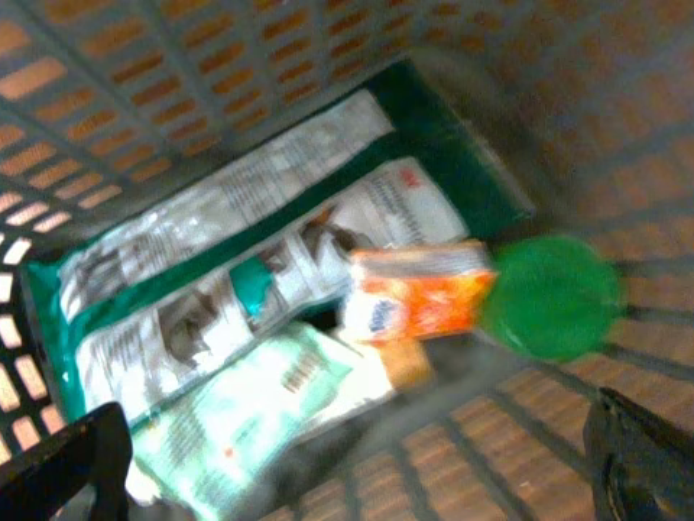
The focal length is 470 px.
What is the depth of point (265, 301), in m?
0.26
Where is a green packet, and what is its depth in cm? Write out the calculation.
Location: (211, 440)
Edge pixels: (165, 494), (307, 326)
Apparent size = √((307 − 165)² + (494 − 326)²) = 220 px
True size ≈ 11.8 cm
Depth = focal length × true size ÷ apparent size = 470 × 11.8 ÷ 220 = 25.2 cm
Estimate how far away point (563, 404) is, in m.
0.25
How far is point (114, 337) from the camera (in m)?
0.28
